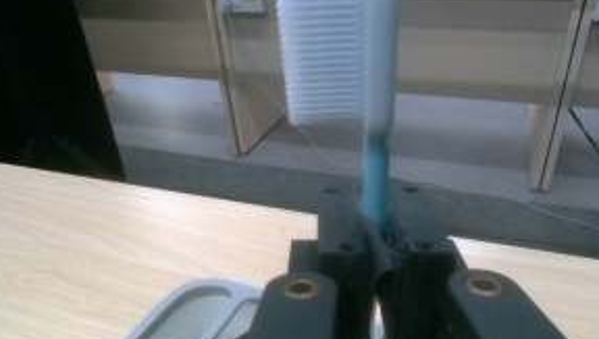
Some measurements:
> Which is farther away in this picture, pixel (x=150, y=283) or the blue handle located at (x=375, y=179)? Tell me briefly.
Farther: pixel (x=150, y=283)
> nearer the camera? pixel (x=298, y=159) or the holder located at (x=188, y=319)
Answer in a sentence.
The nearer one is the holder located at (x=188, y=319).
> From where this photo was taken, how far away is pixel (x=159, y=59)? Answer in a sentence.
Pixel (x=159, y=59) sits about 187 centimetres away.
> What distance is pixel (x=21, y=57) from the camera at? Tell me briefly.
133 centimetres, roughly.
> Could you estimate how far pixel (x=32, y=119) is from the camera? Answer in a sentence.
The depth is 140 centimetres.
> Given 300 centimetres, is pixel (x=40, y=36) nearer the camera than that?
yes
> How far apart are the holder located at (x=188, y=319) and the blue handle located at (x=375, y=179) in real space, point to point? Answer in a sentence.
They're about 19 centimetres apart.
